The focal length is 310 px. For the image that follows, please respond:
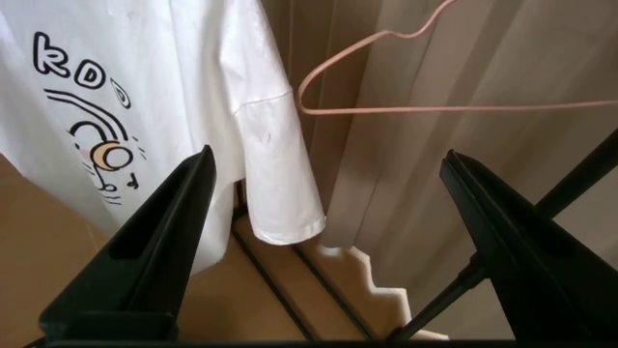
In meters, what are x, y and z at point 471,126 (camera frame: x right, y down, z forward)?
(0.316, -0.094, 0.588)

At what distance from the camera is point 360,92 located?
2.497 feet

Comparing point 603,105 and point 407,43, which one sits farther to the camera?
point 407,43

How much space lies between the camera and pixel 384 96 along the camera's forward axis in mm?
712

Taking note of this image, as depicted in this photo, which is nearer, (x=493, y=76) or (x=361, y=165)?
(x=493, y=76)

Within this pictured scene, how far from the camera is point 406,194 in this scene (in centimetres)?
85.3

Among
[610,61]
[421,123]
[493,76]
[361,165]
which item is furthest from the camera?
[361,165]

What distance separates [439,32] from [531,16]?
0.137 m

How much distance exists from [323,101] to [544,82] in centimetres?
48.8

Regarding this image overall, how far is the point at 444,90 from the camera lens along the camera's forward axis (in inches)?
23.22

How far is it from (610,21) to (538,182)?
270 millimetres

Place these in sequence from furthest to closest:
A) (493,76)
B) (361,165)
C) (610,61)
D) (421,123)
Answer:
1. (361,165)
2. (421,123)
3. (493,76)
4. (610,61)

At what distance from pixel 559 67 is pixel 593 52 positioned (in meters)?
0.039

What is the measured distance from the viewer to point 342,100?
0.815 m

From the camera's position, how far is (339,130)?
891 mm

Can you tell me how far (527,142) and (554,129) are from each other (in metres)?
0.048

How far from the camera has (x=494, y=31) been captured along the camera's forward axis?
0.467 metres

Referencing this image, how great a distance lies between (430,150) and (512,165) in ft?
0.568

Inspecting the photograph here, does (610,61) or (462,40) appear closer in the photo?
(610,61)

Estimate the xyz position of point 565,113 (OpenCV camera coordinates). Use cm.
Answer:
(39.0, -9.3, 45.8)

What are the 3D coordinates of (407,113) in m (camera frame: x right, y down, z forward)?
(0.223, -0.137, 0.685)

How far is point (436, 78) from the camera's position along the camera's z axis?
58.6 centimetres

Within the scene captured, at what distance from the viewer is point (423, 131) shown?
68.7 cm
